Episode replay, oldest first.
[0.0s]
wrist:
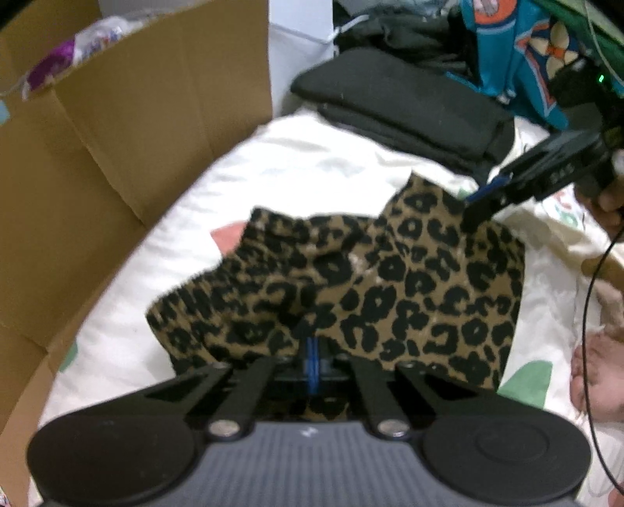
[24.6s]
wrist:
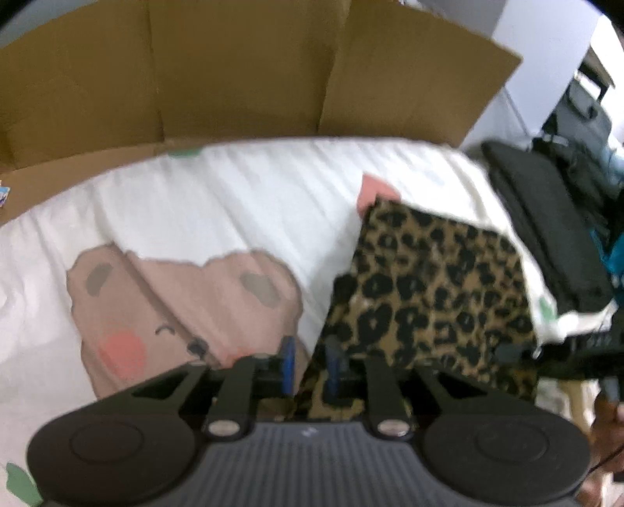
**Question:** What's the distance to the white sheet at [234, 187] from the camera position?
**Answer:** 23.7 centimeters

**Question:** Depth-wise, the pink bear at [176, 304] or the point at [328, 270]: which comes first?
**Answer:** The pink bear at [176, 304]

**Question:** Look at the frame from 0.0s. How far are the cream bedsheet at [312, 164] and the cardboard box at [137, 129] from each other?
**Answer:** 18.2 centimeters

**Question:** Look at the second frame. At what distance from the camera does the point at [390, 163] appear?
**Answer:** 29.2 centimeters

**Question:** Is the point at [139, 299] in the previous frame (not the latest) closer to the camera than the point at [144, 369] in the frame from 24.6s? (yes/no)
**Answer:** No

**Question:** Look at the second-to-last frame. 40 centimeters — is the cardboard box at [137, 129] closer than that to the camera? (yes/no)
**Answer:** Yes

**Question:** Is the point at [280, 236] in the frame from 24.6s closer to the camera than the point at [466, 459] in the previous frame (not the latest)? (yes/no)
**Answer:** No

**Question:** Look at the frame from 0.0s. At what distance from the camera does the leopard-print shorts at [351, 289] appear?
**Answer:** 20.6 centimeters

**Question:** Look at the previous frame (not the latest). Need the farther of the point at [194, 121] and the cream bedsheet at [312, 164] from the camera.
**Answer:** The cream bedsheet at [312, 164]

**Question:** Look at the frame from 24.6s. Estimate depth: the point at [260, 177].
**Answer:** 24.8 centimeters

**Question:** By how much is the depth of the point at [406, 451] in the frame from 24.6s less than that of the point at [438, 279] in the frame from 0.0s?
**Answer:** 16.6 centimeters

